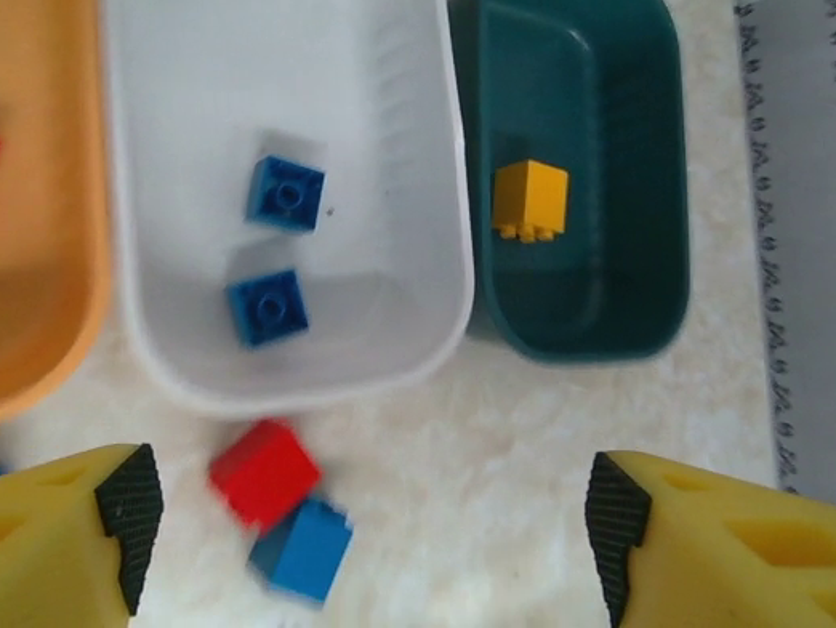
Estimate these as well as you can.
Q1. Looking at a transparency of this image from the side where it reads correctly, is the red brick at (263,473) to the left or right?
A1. Left

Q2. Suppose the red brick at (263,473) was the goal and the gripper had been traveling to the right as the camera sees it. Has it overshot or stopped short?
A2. Overshot

